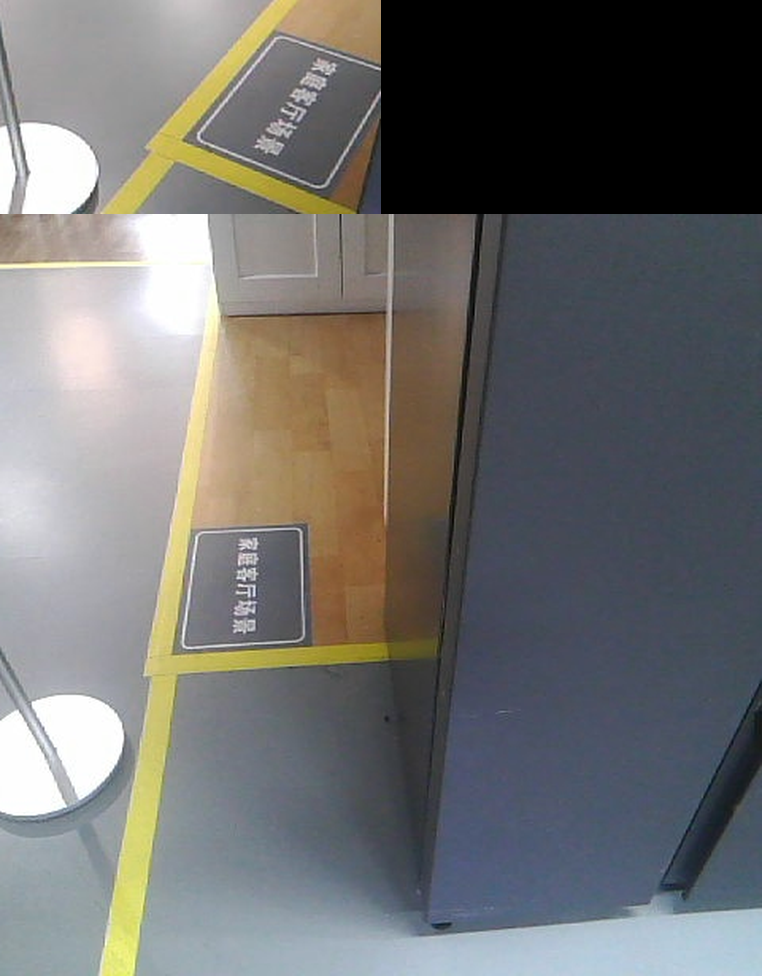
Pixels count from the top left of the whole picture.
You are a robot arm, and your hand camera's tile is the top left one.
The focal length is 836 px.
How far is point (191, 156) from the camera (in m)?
1.651
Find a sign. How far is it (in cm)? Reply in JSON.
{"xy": [293, 111], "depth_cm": 175.3}
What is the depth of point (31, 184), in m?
1.557
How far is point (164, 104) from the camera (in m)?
1.777
